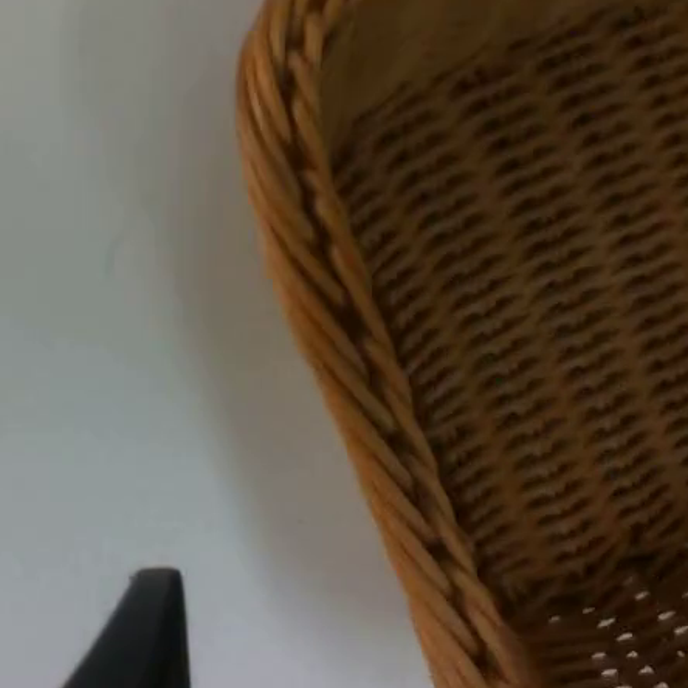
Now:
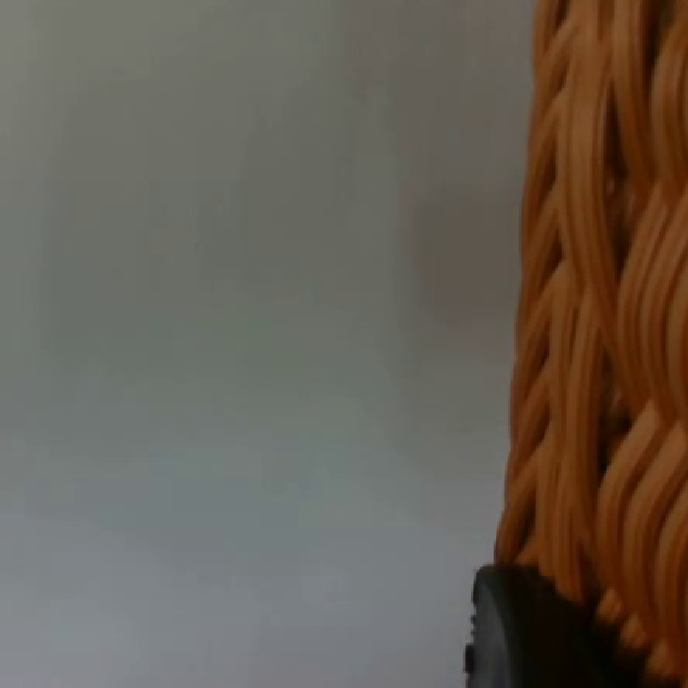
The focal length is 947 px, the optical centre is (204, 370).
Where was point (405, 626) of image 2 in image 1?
out of view
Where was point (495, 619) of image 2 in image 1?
on the gripper
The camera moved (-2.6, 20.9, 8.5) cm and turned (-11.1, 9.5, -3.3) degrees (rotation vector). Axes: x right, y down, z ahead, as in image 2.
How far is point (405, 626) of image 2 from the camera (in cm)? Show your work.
Same point in image 1: out of view, so can't triangulate
Depth ~ 27.9 cm
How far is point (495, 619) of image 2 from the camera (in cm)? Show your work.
Same point in image 1: it moves with the camera, so can't triangulate
Depth ~ 12.3 cm
